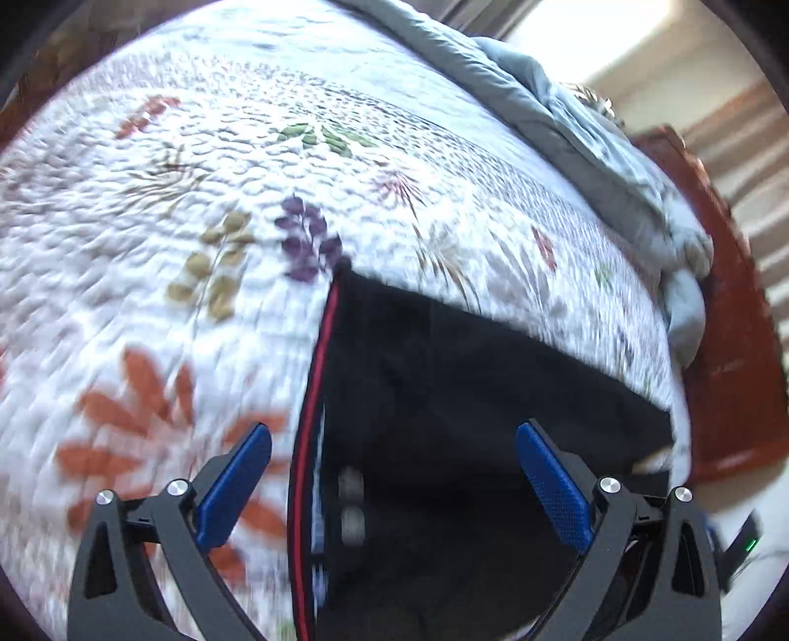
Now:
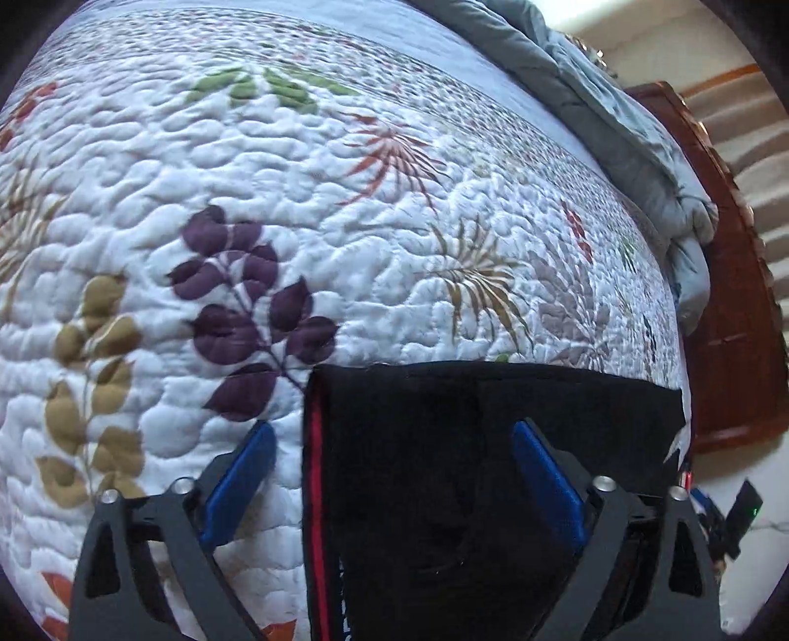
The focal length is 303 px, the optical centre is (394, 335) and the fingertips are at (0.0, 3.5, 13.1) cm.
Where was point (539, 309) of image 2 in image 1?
[488, 285]
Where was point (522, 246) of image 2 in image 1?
[480, 246]
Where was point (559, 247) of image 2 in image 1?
[518, 253]
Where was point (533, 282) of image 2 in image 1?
[485, 269]
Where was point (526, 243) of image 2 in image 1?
[484, 245]
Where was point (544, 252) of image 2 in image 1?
[499, 252]
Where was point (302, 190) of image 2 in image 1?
[341, 196]
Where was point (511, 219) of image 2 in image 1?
[474, 229]
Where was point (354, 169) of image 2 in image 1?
[370, 190]
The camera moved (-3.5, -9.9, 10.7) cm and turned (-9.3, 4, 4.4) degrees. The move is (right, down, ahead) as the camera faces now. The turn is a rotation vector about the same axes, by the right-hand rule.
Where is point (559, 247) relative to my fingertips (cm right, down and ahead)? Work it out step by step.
In image 1: (518, 253)
Lens distortion: too large to triangulate
Depth ≈ 27.5 cm
Right of the camera ≈ 17.5 cm
Down from the camera ≈ -9.2 cm
Offset = (right, down, depth) − fingertips = (17.5, -9.2, 27.5) − (0.0, 3.5, 13.1) = (17.5, -12.7, 14.4) cm
Between the fingers? no
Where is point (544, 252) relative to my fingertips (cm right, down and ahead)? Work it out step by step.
In image 1: (499, 252)
Lens distortion: too large to triangulate
Depth ≈ 24.7 cm
Right of the camera ≈ 13.8 cm
Down from the camera ≈ -7.7 cm
Offset = (right, down, depth) − fingertips = (13.8, -7.7, 24.7) − (0.0, 3.5, 13.1) = (13.8, -11.2, 11.6) cm
Between the fingers? no
